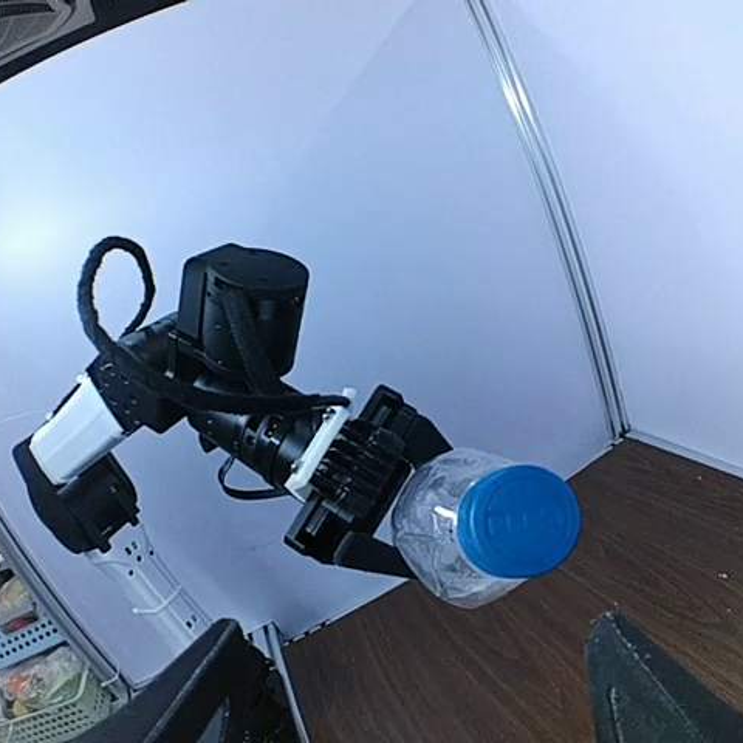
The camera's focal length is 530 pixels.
Q1. Right or left: which way would the bottle need to move to be horizontally centred in the frame?
A1. Left

Q2. Does the cap near (519, 514) have to be pushed rightward to align with the gripper, assuming the gripper remains in place? Write 1 for yes and 0 for no.
A2. 0

Q3. Would going 7 cm forward leave the gripper's fingertips short of the bottle? Write 1 for yes and 0 for no.
A3. 0

